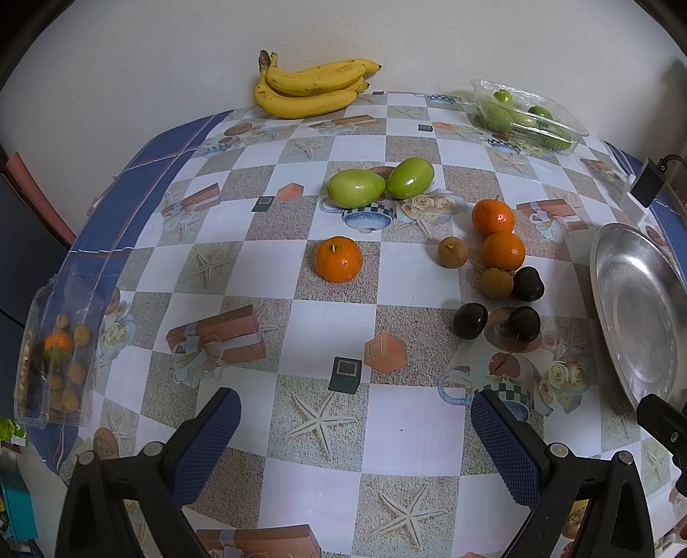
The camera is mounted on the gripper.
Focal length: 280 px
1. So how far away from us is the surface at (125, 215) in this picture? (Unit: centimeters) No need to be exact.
Its depth is about 34 centimeters.
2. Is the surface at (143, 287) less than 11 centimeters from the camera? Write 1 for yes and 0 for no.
0
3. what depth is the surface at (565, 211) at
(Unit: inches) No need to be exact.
The depth is 9 inches.
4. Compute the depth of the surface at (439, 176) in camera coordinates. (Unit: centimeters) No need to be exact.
I'd say 28 centimeters.
